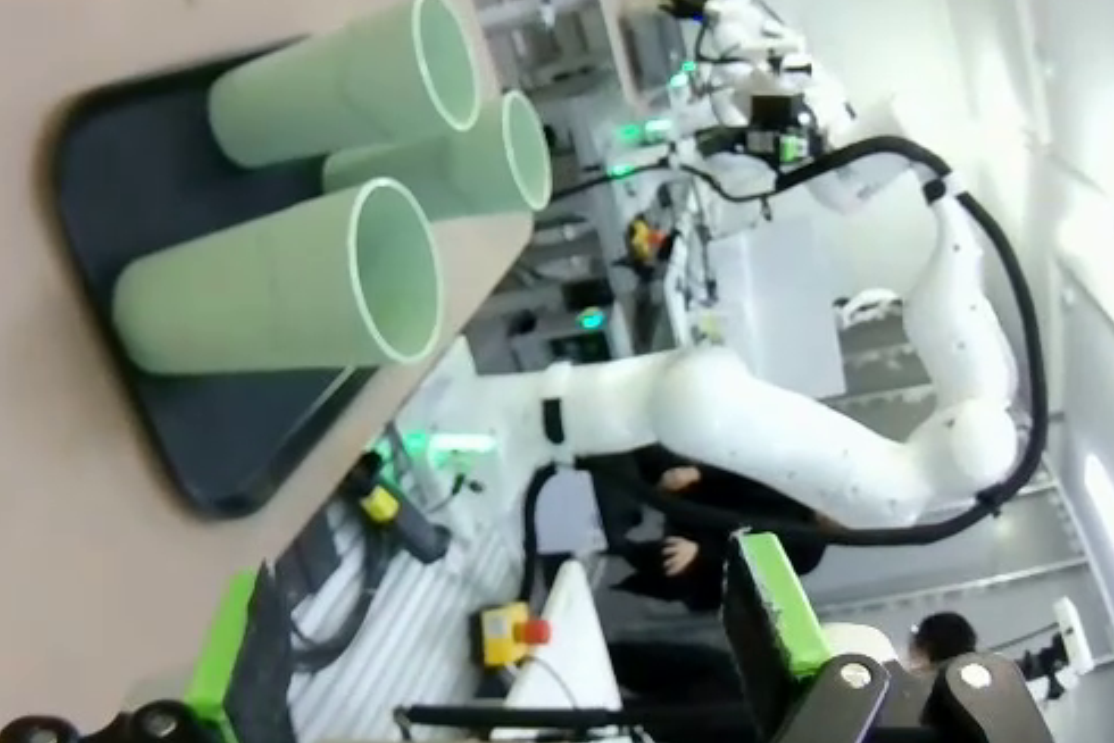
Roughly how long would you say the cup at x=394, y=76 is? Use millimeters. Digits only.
172
